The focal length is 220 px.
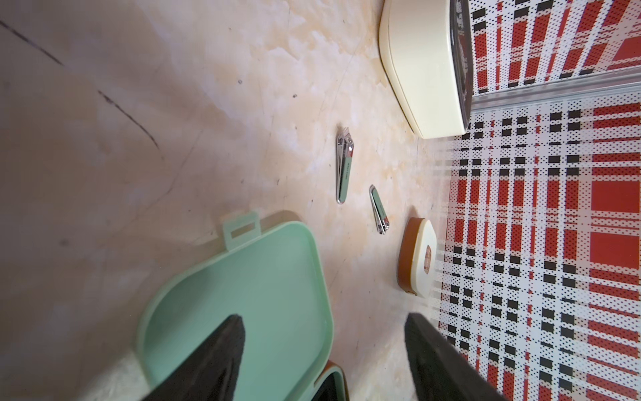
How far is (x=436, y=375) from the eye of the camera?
71 mm

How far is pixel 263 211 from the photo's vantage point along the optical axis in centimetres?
13.4

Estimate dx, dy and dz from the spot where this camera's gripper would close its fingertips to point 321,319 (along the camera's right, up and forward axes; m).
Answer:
(0.000, -0.040, 0.085)

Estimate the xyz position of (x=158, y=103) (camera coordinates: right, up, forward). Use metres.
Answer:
(-0.066, 0.036, 0.091)

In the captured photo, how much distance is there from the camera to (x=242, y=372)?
0.124 meters

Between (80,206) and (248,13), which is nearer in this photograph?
(80,206)

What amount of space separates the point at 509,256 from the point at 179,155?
2.605ft

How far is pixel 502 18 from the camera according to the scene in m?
0.453

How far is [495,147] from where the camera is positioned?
670 millimetres

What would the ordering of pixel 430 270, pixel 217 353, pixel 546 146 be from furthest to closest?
1. pixel 546 146
2. pixel 430 270
3. pixel 217 353

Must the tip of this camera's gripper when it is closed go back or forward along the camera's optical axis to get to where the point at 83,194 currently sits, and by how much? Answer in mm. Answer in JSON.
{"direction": "back", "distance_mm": 19}

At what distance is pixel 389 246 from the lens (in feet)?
0.986

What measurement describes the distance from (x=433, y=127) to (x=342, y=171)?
0.200m

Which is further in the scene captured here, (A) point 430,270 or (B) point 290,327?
(A) point 430,270

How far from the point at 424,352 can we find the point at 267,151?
0.117 metres

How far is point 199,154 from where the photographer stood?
0.104 meters

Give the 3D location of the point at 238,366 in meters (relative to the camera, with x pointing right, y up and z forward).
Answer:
(-0.034, -0.064, 0.091)

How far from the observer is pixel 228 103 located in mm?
114

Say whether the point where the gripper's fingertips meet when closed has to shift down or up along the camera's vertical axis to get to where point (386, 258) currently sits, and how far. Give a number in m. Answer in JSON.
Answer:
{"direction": "down", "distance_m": 0.024}

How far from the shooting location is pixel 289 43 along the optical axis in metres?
0.145

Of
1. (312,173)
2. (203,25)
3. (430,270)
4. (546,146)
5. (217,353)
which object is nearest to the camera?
(217,353)

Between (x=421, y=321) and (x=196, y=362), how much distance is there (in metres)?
0.078

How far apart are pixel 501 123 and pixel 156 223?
0.862m

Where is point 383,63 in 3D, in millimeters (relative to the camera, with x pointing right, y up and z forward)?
(69, 142, 253)

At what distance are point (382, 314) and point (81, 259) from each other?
0.297 meters

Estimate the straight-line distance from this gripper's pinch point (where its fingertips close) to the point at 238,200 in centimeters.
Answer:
7.2
